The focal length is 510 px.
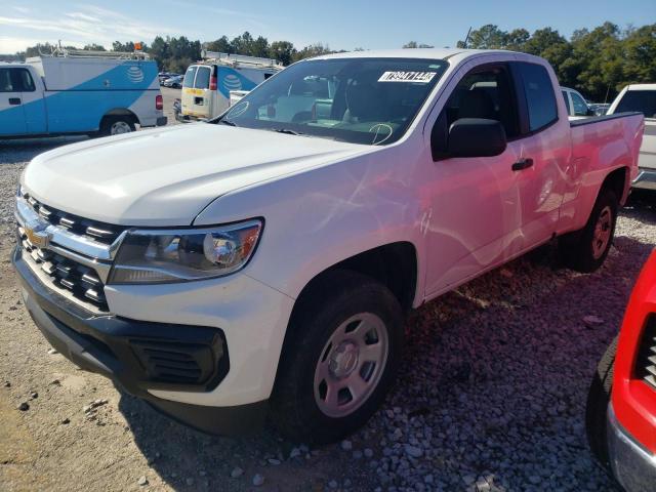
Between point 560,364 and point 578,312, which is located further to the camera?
point 578,312

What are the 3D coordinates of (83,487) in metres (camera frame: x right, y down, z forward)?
(-1.08, 1.07, 2.26)

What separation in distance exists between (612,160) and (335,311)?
360 cm

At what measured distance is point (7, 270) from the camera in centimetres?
461

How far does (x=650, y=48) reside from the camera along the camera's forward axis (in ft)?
144

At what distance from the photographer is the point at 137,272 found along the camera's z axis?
1.91 m

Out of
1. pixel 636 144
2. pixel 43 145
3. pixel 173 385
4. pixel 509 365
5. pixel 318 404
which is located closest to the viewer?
pixel 173 385

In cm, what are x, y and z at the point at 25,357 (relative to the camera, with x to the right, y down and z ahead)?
(-192, 70, 324)

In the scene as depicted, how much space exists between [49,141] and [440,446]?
47.1 ft

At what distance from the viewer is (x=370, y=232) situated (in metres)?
2.35

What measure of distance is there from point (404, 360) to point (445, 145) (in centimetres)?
141

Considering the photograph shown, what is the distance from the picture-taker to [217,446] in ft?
8.32

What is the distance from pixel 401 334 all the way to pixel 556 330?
172 centimetres

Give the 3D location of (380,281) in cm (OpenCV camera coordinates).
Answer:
(29, 20, 282)

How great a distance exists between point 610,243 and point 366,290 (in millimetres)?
3801

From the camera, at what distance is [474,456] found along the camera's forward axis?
8.18 ft

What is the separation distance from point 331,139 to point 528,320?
2244mm

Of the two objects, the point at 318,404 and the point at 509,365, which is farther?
the point at 509,365

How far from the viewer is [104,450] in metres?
2.49

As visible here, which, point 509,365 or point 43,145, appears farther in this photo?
point 43,145

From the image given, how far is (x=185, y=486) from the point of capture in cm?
229

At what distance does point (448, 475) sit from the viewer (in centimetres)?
238

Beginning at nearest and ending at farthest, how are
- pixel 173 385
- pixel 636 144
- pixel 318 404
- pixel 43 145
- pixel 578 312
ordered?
1. pixel 173 385
2. pixel 318 404
3. pixel 578 312
4. pixel 636 144
5. pixel 43 145
